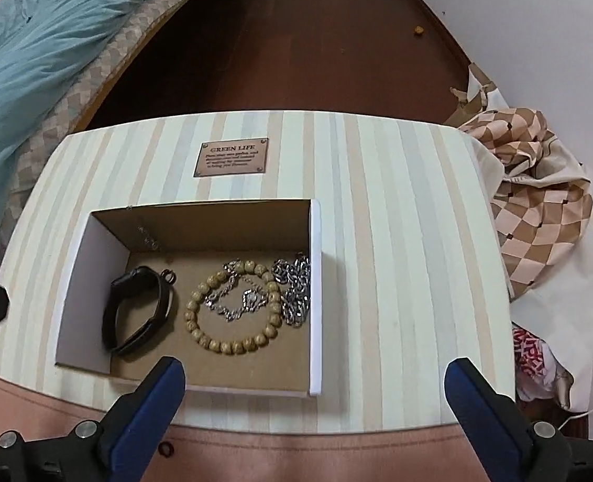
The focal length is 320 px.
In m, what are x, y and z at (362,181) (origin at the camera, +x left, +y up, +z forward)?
(-0.062, 0.057, 0.298)

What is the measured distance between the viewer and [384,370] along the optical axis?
21.8 cm

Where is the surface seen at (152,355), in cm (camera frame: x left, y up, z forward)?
(11.7, -8.9, 23.0)

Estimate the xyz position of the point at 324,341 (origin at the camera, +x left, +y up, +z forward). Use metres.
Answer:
(-0.020, -0.075, 0.231)

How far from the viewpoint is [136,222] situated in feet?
0.752

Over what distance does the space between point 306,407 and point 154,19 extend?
961 millimetres

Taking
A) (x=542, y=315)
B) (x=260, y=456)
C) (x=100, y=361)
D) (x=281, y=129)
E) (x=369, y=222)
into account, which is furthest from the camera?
(x=542, y=315)

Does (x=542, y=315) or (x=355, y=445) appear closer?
(x=355, y=445)

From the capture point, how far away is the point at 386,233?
0.889ft

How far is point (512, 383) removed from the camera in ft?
0.662

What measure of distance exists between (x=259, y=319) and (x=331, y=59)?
1237 millimetres

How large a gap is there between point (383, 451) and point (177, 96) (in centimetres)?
127.4

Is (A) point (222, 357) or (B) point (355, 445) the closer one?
(B) point (355, 445)

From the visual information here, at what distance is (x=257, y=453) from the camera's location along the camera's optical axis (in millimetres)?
194

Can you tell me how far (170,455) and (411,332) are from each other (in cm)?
21.1

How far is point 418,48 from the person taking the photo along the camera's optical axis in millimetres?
1226

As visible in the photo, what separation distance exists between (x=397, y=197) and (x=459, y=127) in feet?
1.766

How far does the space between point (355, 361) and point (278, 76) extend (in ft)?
3.772

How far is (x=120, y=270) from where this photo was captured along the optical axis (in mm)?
255

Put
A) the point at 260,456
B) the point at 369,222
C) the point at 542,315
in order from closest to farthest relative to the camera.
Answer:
the point at 260,456, the point at 369,222, the point at 542,315

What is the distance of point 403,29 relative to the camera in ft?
4.354

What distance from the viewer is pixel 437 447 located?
0.609 ft

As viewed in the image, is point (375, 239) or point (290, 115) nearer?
point (375, 239)
